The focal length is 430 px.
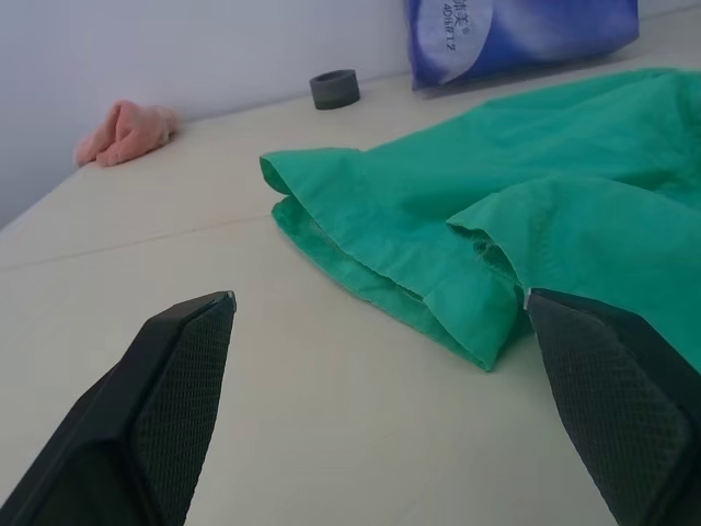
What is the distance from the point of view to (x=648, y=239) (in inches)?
6.33

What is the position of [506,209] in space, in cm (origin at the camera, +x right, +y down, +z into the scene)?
(6.0, -2.1, 16.7)

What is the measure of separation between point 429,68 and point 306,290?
1.136ft

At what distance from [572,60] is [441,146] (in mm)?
296

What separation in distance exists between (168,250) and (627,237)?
11.53 inches

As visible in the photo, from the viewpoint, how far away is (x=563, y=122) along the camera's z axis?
0.278 metres

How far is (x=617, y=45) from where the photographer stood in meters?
0.454

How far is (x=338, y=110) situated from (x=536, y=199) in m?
0.423

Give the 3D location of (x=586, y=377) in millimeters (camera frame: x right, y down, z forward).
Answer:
(42, 20, 77)

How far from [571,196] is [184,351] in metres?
0.159

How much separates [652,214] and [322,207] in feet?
0.519

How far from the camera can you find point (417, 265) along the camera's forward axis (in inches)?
8.33

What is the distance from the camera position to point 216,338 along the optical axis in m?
0.089

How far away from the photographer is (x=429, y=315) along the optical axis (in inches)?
7.81

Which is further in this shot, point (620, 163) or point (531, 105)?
point (531, 105)

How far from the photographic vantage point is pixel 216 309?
90 millimetres

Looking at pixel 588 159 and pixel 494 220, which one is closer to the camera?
pixel 494 220

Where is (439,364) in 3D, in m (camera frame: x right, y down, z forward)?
(0.036, 0.040, 0.173)

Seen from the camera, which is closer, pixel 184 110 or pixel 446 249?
pixel 446 249

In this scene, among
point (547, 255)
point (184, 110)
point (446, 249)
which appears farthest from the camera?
point (184, 110)

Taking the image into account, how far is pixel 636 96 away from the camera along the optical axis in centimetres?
25.4

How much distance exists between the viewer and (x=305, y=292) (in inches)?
9.50

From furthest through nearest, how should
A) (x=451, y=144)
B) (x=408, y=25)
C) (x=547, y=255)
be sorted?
(x=408, y=25)
(x=451, y=144)
(x=547, y=255)
